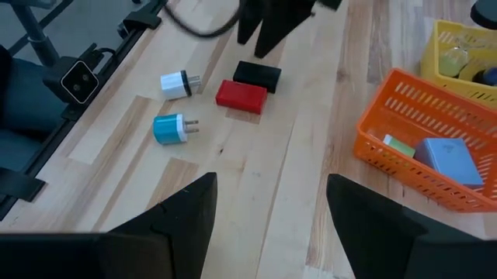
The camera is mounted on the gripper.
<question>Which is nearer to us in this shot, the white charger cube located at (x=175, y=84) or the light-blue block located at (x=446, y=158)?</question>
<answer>light-blue block</answer>
